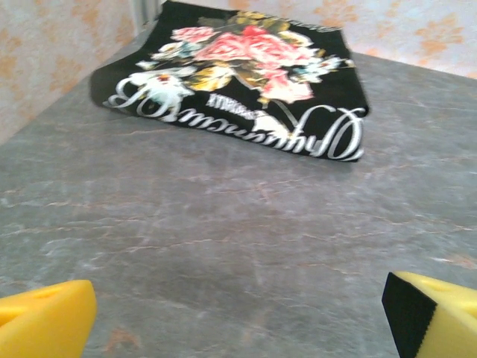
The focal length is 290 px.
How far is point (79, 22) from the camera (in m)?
0.362
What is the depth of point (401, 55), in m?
0.422
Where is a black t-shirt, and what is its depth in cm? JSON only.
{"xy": [257, 77], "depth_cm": 27.2}
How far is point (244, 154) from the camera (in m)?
0.265
